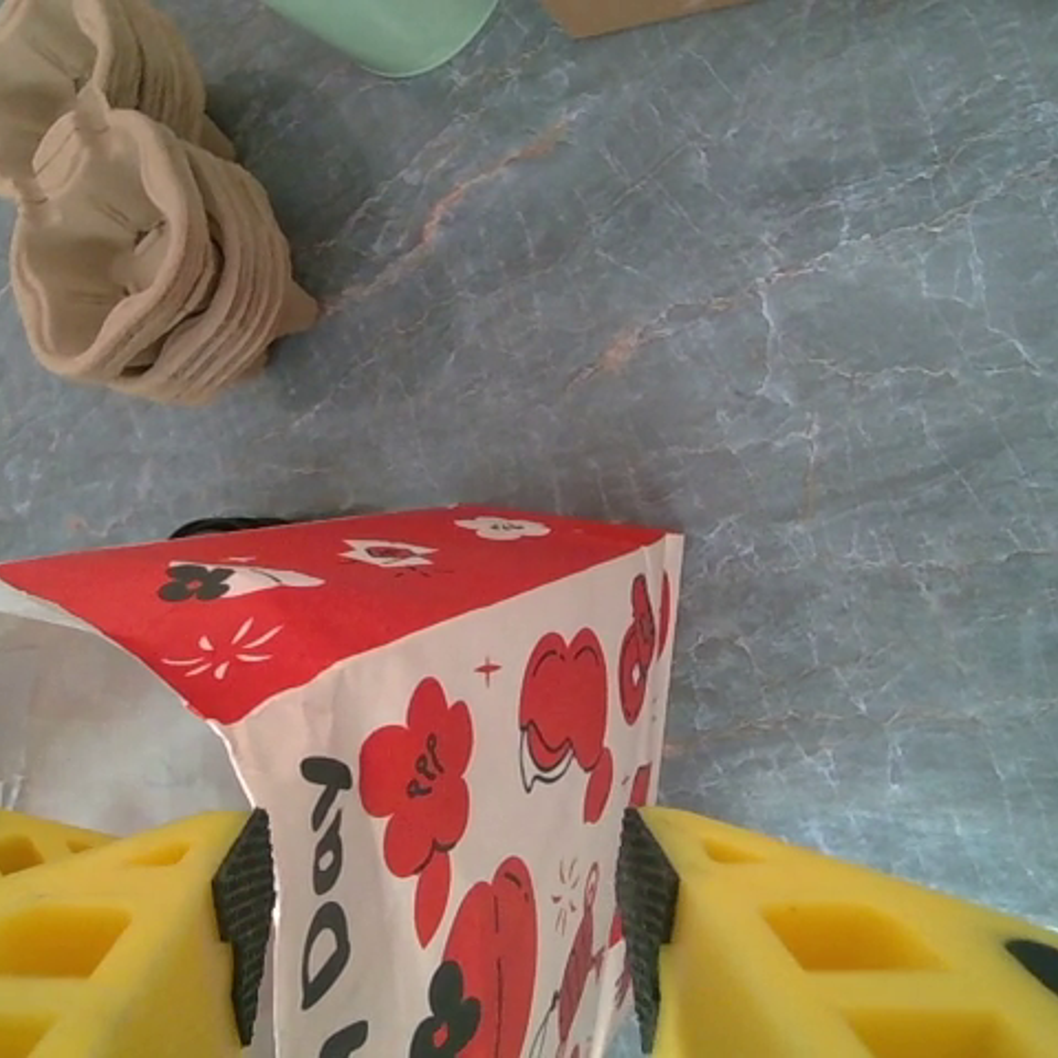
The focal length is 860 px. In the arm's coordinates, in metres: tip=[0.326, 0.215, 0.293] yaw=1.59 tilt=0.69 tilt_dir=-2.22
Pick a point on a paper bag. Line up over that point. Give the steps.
Paper bag: pixel (455, 640)
Where the gripper would land: (842, 586)
Error right in the picture ≈ -0.043 m
Error up in the picture ≈ 0.007 m, after correcting for the viewing angle (in raw pixels, the point is below the landing spot)
Picture right, in the arm's axes = (cos(yaw), sin(yaw)) = (cos(1.59), sin(1.59)) = (-0.019, 1.000)
Picture up, in the arm's axes = (-sin(yaw), cos(yaw)) = (-1.000, -0.019)
Move = error right · picture right + error up · picture up = -0.043 · (-0.019, 1.000) + 0.007 · (-1.000, -0.019) = (-0.006, -0.043) m
Target = tip + move = (0.326, 0.215) + (-0.006, -0.043) = (0.320, 0.172) m
Length of the move = √((-0.006)² + (-0.043)²) = 0.043 m
Lined up already (within 0.02 m)? 0.043 ≥ 0.02, so no
